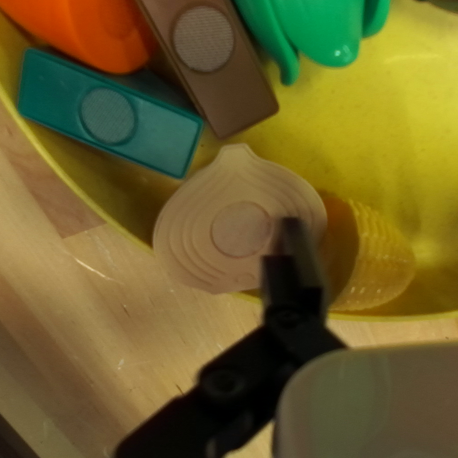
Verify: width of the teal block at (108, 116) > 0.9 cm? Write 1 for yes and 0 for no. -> 1
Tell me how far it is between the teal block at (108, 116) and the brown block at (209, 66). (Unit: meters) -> 0.031 m.
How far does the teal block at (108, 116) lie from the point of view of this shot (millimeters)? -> 131 mm.
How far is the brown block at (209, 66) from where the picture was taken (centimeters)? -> 12.2 cm.
